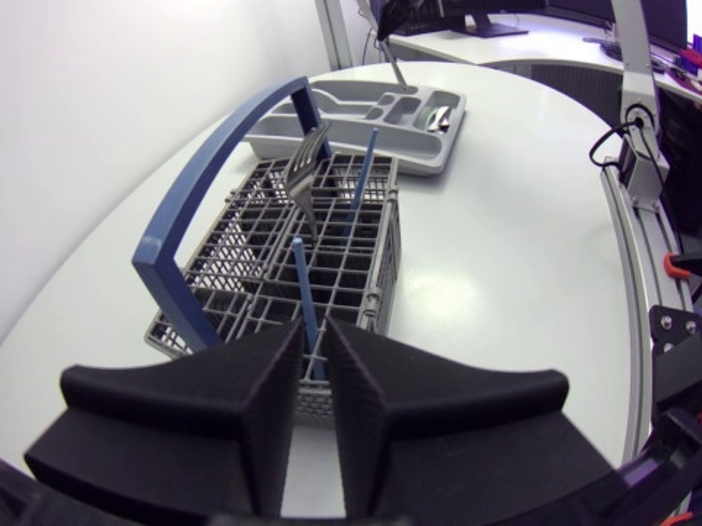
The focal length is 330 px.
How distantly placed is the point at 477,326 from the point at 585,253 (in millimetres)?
177

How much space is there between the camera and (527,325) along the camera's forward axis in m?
0.29

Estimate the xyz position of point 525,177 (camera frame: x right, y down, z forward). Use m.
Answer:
(0.261, -0.120, 0.430)

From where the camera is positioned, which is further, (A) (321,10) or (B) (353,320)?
(A) (321,10)

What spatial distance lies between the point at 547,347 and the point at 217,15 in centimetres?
102.4

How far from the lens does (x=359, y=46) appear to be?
128.9cm

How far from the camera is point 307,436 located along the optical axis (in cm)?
25.4

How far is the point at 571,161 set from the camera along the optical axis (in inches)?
17.29

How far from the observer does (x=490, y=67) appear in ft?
2.71

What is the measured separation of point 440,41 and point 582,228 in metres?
1.05

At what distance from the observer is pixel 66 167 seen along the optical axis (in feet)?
1.49

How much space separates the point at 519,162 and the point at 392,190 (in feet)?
1.04

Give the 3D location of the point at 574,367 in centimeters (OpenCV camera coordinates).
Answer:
(21.0, 10.0, 24.8)

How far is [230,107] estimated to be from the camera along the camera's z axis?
2.733 ft

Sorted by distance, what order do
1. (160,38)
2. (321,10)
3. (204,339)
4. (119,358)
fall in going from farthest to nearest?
(321,10) > (160,38) > (119,358) > (204,339)

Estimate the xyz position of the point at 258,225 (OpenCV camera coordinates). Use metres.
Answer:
(-0.074, -0.030, 0.257)

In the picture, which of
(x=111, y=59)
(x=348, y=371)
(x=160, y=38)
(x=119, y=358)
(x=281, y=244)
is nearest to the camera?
(x=348, y=371)

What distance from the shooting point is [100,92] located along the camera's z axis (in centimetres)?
47.1

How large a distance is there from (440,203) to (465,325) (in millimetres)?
179

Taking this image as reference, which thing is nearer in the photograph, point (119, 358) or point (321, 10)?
point (119, 358)

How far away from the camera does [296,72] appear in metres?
1.06

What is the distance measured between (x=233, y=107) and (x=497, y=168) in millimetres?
752

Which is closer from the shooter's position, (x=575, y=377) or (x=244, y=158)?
(x=575, y=377)
